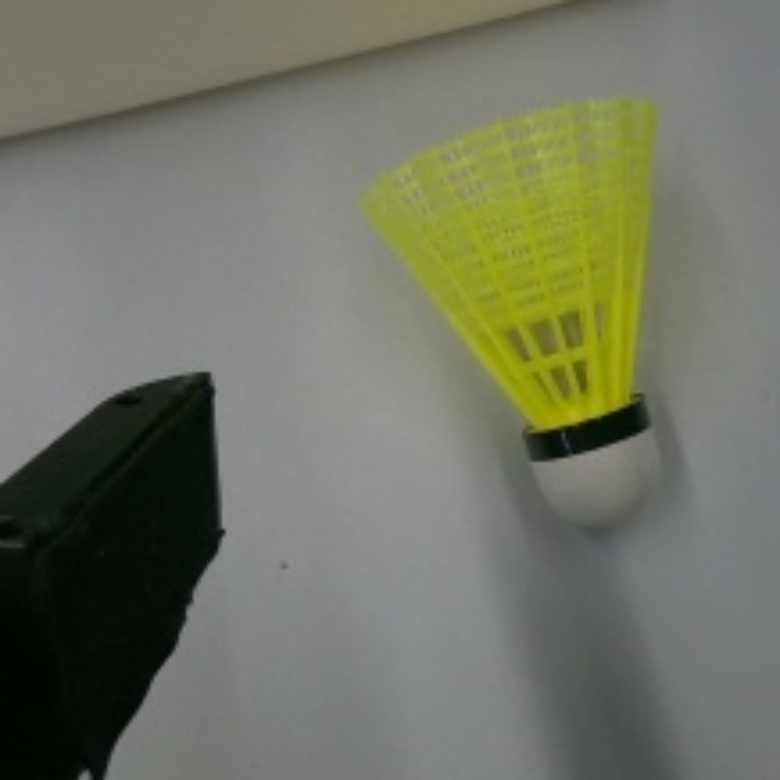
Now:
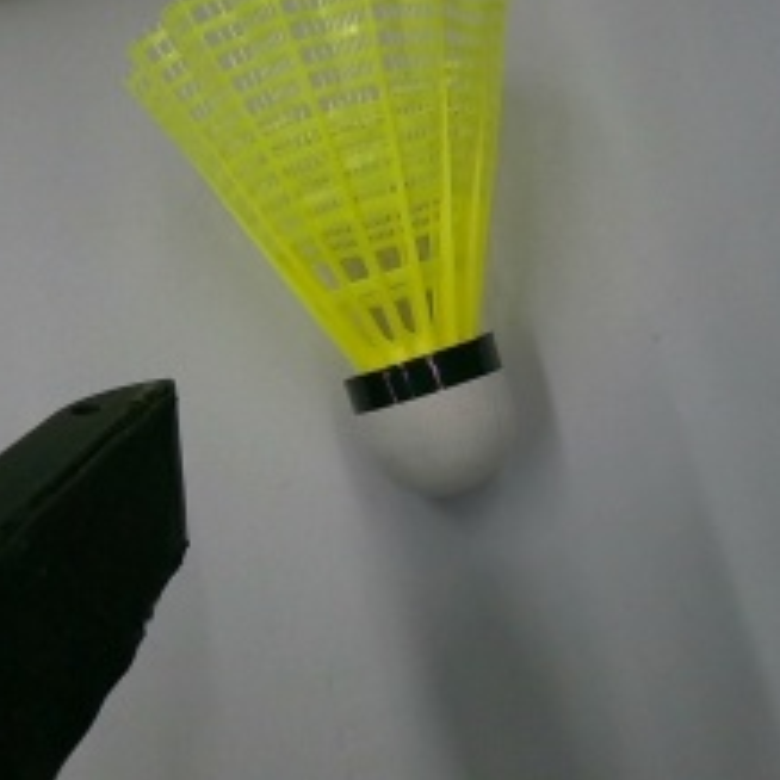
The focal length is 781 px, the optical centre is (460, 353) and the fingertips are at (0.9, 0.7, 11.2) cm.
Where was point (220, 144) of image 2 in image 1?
[444, 252]
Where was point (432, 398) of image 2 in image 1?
[600, 451]
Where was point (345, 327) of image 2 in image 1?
[531, 393]
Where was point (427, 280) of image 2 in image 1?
[601, 356]
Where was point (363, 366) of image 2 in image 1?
[544, 424]
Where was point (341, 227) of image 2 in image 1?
[539, 315]
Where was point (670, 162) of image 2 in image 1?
[778, 251]
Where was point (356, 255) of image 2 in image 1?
[549, 337]
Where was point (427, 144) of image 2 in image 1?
[608, 252]
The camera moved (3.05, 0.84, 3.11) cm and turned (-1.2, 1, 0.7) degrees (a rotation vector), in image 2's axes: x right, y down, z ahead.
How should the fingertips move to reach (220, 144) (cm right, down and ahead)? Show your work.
Same point in image 1: (444, 252)
Lens distortion: small
Without the rotation = (444, 252) rotated by (1.2, -1, -0.7) degrees = (429, 236)
Parallax in x = 429 - 220 = 209 px
Pixels from centre = 429 - 460 = -31 px
Depth = (focal length × move right - pixels from centre × move ahead) / parallax = (781 × 3.05 - (-31) × 3.11) / 209 = (2382.05 - (-96.41)) / 209 = 2478.46 / 209 = 11.9 cm
Right of the camera = (x - centre x) × depth / focal length = (220 - 460) × 11.9 / 781 = -3.7 cm
Down from the camera = (y - centre y) × depth / focal length = (144 - 353) × 11.9 / 781 = -3.2 cm
From the fingertips = (right, down, depth) - fingertips = (-3.7, -3.2, 11.9) - (0.9, 0.7, 11.2) = (-4.6, -3.9, 0.7) cm
Between the fingers? no
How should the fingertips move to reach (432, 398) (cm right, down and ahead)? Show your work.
Same point in image 1: (600, 451)
Lens distortion: small
Without the rotation = (600, 451) rotated by (1.2, -1, -0.7) degrees = (587, 433)
Parallax in x = 587 - 432 = 155 px
Pixels from centre = 587 - 460 = 127 px
Depth = (focal length × move right - pixels from centre × move ahead) / parallax = (781 × 3.05 - 127 × 3.11) / 155 = (2382.05 - 394.97) / 155 = 1987.08 / 155 = 12.8 cm
Right of the camera = (x - centre x) × depth / focal length = (432 - 460) × 12.8 / 781 = -0.5 cm
Down from the camera = (y - centre y) × depth / focal length = (398 - 353) × 12.8 / 781 = 0.7 cm
From the fingertips = (right, down, depth) - fingertips = (-0.5, 0.7, 12.8) - (0.9, 0.7, 11.2) = (-1.4, 0.0, 1.6) cm
Between the fingers? maybe
